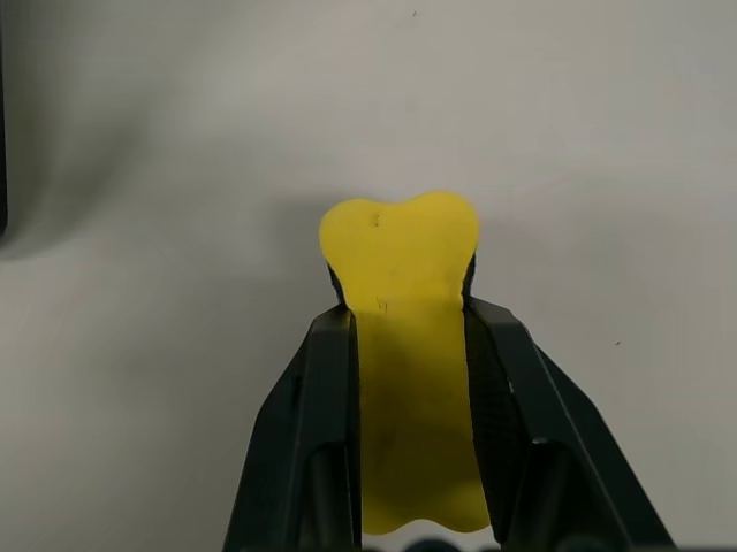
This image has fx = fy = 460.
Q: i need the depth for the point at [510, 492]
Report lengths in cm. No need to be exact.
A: 7 cm
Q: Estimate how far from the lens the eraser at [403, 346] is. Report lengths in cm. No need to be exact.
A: 9 cm
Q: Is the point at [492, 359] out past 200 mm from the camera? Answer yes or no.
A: No
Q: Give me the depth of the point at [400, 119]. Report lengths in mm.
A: 131 mm
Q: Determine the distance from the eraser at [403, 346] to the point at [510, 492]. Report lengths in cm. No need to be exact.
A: 3 cm
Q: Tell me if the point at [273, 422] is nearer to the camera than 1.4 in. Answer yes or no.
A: No
